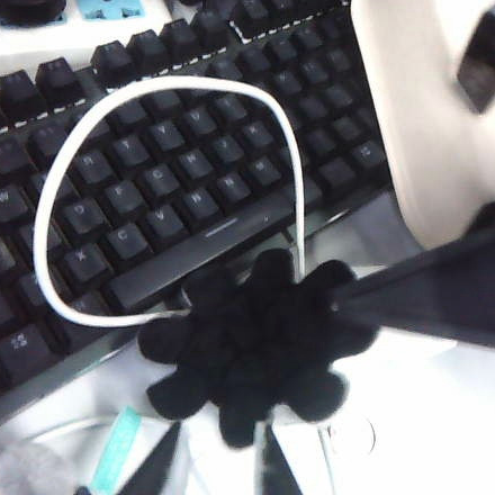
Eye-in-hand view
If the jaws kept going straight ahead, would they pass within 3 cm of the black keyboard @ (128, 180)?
No.
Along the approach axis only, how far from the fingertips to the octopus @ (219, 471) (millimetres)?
79
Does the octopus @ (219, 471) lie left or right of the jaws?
left
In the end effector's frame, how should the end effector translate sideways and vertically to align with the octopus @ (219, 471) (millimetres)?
14 left and 123 down
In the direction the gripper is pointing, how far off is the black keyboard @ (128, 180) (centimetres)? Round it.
15
